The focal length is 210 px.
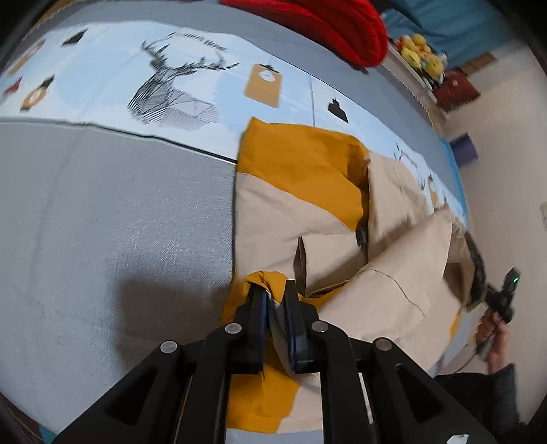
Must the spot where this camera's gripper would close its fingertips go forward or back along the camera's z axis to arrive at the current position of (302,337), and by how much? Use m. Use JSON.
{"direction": "back", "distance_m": 0.059}

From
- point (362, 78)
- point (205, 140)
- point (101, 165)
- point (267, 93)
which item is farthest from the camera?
point (362, 78)

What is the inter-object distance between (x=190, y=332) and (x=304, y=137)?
250mm

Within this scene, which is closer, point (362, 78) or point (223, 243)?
point (223, 243)

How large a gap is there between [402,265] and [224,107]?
0.894ft

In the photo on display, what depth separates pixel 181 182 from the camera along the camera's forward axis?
0.615 ft

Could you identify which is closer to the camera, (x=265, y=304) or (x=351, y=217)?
(x=265, y=304)

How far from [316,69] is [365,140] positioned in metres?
0.207

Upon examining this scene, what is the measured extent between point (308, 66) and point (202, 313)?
1.651 feet

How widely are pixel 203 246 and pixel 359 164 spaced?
22.7cm

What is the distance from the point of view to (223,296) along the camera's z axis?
0.603 feet

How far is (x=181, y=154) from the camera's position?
19.3 cm

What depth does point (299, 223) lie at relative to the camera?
0.672ft

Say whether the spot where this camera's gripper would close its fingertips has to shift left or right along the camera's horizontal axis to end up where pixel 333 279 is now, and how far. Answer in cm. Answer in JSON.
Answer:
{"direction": "right", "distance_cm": 6.3}

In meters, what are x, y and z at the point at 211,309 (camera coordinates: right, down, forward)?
(-0.054, 0.070, 0.175)

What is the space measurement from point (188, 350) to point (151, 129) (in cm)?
21.6

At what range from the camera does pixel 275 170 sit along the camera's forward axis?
20.8 cm

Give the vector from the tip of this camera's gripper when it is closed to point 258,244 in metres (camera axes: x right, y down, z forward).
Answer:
(-0.011, -0.024, 0.056)

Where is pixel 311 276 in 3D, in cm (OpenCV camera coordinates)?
(3.7, 4.2, 19.2)

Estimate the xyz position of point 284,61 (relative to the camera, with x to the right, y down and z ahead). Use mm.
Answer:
(26, -347, 325)

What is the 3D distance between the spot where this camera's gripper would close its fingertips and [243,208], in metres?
0.085

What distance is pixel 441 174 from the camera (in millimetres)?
673

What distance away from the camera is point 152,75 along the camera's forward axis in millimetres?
190

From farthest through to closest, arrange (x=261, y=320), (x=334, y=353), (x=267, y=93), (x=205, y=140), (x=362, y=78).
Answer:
(x=362, y=78), (x=267, y=93), (x=205, y=140), (x=261, y=320), (x=334, y=353)

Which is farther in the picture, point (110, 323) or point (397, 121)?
point (397, 121)

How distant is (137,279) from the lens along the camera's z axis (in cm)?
15.0

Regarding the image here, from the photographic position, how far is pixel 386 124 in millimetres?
466
